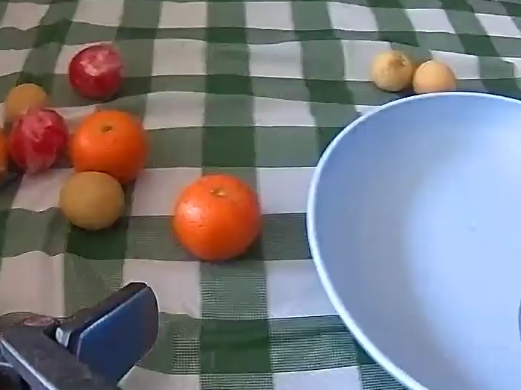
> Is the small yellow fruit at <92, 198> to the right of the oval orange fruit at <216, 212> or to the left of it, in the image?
Left.
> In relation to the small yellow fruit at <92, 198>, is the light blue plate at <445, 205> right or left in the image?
Right.
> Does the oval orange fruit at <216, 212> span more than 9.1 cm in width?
No.
